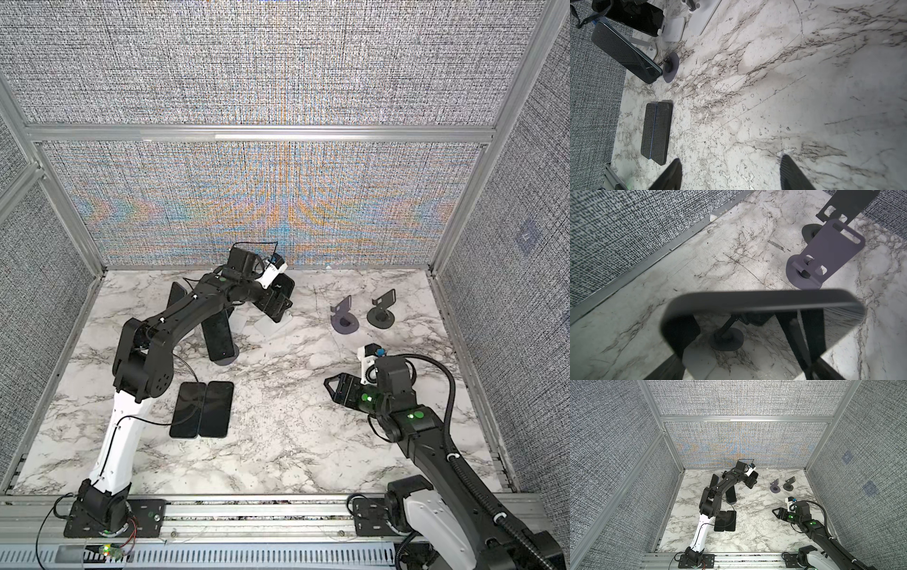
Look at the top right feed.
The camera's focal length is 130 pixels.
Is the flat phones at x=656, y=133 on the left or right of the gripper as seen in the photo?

left

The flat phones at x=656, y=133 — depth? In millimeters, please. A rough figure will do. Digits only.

361

